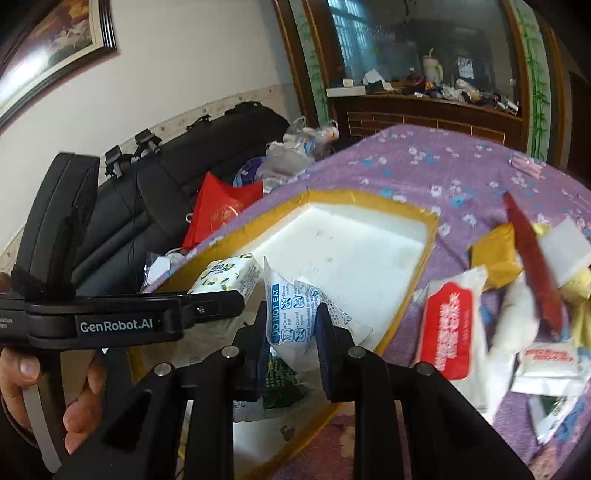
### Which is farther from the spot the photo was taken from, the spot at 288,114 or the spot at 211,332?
the spot at 288,114

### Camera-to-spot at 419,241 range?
230 mm

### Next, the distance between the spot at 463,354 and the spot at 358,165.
385 mm

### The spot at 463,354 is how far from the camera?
106 mm

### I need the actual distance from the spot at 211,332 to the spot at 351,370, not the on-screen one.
129 mm

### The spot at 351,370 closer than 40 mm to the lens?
no

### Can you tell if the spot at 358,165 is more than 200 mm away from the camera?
yes

